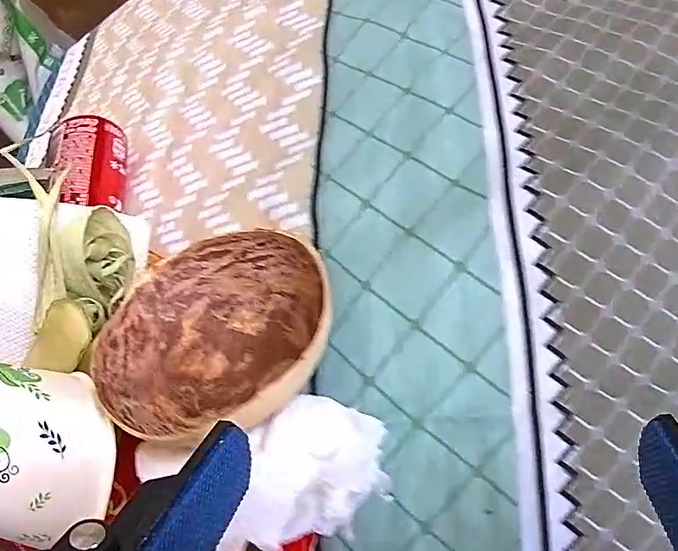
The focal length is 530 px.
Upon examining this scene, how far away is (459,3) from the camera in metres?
0.232

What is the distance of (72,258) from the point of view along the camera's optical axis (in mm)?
208

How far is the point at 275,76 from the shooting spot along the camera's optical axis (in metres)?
0.281

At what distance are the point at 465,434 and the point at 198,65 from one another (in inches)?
11.14

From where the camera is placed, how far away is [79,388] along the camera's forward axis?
0.177m

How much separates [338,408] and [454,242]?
0.244ft

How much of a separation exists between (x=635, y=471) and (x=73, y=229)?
0.766 feet

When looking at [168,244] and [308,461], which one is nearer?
[308,461]

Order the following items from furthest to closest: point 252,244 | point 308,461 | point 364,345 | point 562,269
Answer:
point 252,244 → point 364,345 → point 562,269 → point 308,461

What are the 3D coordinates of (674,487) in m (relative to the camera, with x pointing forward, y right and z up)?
(0.080, 0.062, -0.041)

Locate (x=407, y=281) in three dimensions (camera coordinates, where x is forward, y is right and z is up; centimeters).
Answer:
(19.7, 2.5, -0.2)

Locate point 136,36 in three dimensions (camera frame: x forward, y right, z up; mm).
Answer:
(407, -185, 203)

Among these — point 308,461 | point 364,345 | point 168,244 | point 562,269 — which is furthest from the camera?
point 168,244

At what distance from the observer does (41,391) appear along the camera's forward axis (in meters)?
0.161

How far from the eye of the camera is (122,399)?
0.601ft

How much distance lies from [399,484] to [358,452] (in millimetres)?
35

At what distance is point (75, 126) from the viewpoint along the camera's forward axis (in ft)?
0.943

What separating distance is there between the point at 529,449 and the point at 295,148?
174 mm

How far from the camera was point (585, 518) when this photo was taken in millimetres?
138

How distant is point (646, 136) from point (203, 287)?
19.3 centimetres

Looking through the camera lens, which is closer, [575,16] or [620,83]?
[620,83]

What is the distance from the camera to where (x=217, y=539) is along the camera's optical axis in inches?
3.83

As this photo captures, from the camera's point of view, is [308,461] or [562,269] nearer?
[308,461]
